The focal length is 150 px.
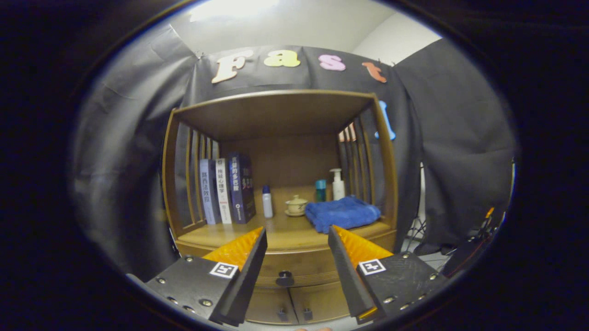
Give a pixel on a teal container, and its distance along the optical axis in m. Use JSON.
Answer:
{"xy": [320, 190], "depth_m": 0.548}

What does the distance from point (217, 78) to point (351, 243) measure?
44.29 inches

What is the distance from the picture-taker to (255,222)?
46.6cm

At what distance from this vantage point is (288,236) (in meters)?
0.34

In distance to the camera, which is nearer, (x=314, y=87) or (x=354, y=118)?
(x=354, y=118)

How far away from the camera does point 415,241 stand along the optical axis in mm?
931

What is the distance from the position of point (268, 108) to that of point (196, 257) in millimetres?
415

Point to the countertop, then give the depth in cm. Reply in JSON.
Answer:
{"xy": [285, 232], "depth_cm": 37.4}

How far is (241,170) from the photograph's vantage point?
483mm

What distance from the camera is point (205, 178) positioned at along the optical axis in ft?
1.42

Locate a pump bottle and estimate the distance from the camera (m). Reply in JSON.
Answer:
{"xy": [337, 184], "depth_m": 0.562}

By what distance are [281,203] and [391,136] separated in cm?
75.6

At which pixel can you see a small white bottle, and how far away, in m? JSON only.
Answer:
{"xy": [267, 201], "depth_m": 0.526}

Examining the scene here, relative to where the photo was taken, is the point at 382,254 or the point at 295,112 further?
the point at 295,112

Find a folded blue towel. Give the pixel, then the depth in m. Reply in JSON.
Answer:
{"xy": [343, 213], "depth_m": 0.361}

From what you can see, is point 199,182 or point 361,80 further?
point 361,80

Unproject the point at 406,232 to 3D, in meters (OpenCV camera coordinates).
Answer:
(0.810, 0.527, 0.820)

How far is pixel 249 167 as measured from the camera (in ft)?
1.94

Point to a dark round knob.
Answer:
(285, 278)

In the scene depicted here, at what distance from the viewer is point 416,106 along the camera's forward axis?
77.7 centimetres

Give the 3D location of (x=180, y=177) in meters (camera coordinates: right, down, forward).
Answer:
(-0.606, 0.033, 0.598)

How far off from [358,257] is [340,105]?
1.391 ft

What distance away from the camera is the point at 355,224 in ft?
1.08
